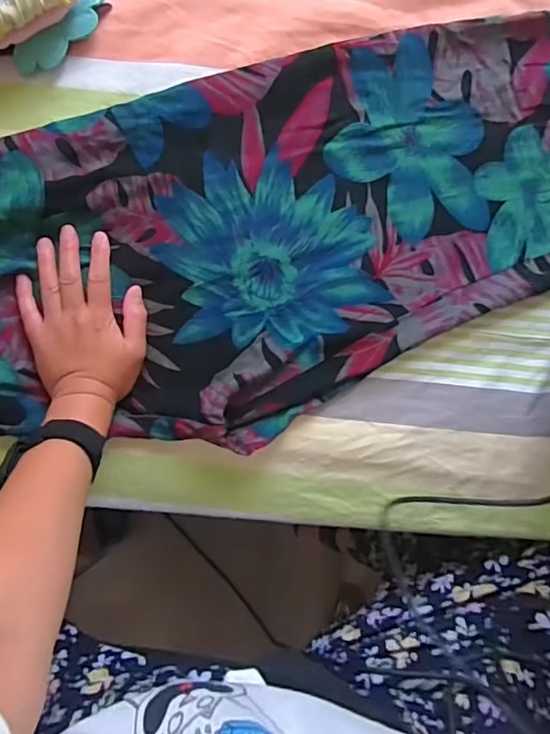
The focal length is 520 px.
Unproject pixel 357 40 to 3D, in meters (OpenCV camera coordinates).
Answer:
(0.080, -0.313, 0.451)

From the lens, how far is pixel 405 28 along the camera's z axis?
0.456 metres

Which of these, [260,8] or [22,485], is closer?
[22,485]

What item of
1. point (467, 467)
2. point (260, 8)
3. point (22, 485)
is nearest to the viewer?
point (22, 485)

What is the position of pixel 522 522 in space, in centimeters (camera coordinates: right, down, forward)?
(23.3, 13.7, 57.9)

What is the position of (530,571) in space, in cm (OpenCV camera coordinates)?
(23.4, 17.9, 57.5)

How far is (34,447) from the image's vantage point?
42.5cm

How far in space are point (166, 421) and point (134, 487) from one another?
0.079 metres

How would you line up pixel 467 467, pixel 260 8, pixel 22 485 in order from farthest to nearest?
pixel 467 467, pixel 260 8, pixel 22 485

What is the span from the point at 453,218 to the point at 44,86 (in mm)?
420

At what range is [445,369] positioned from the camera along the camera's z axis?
1.737 feet

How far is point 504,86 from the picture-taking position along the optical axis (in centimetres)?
47.3

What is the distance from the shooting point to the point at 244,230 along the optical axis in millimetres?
482

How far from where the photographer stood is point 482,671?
1.774 feet

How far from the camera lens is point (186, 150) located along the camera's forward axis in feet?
1.497

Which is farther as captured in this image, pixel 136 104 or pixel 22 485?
pixel 136 104

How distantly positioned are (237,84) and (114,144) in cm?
13.2

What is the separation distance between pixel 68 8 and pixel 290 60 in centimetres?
21.6

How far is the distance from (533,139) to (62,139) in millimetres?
449

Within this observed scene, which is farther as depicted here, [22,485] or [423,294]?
[423,294]

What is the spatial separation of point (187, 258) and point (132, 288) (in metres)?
0.062

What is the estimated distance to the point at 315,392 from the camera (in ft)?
1.664

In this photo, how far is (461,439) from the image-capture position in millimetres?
537
